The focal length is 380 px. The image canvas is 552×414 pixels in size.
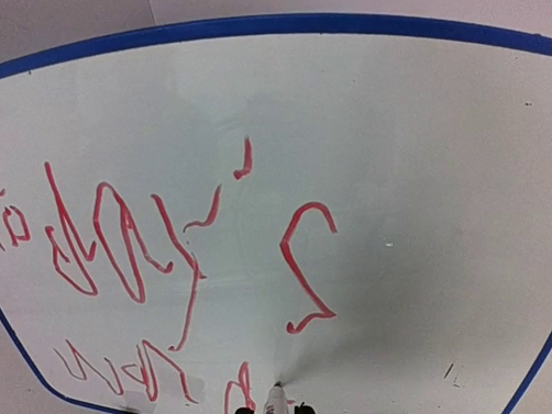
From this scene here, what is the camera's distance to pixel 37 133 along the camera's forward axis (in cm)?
11.9

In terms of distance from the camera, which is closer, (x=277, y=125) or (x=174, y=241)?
(x=277, y=125)

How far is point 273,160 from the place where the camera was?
116 mm

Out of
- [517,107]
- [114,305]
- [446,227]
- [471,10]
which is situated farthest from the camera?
[471,10]

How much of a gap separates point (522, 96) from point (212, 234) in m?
0.11

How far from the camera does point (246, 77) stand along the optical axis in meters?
0.10

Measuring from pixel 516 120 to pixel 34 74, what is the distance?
0.518 feet

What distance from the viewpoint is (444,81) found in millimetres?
97

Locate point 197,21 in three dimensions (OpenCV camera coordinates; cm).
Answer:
(-2.2, -5.3, 9.8)

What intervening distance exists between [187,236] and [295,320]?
55 millimetres

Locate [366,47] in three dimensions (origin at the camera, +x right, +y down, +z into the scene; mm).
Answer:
(25, -44, 96)

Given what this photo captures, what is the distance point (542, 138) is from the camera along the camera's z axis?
0.328 ft

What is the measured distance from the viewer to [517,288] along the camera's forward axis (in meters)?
0.13

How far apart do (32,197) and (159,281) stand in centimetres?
6.4

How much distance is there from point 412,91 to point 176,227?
91 mm

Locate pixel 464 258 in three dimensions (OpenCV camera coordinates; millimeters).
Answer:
(68, 18, 125)

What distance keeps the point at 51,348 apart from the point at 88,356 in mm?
27

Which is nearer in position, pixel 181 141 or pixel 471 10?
pixel 181 141

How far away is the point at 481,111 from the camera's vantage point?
0.327 ft

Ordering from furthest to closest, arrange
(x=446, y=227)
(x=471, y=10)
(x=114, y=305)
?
1. (x=471, y=10)
2. (x=114, y=305)
3. (x=446, y=227)

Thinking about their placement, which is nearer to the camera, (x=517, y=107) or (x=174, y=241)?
(x=517, y=107)

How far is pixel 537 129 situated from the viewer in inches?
3.90

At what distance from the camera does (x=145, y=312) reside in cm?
15.5
